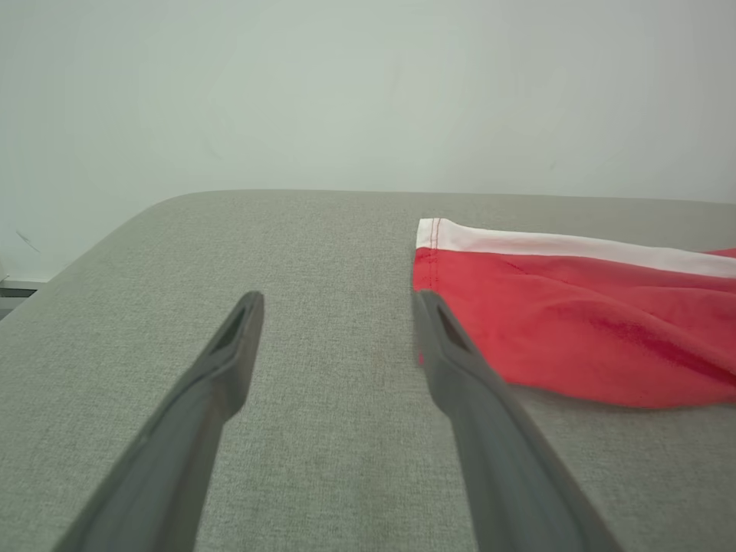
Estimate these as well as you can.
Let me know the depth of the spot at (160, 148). The spot at (160, 148) sits about 64.0cm away.
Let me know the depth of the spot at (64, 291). The spot at (64, 291) sits about 30.9cm away.
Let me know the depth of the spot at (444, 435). The spot at (444, 435) sits about 20.1cm away.
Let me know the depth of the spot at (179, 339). The spot at (179, 339) sits about 24.9cm away.
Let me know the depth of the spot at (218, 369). The spot at (218, 369) sits about 7.6cm away.
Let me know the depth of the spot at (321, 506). The spot at (321, 506) sits about 17.3cm away.
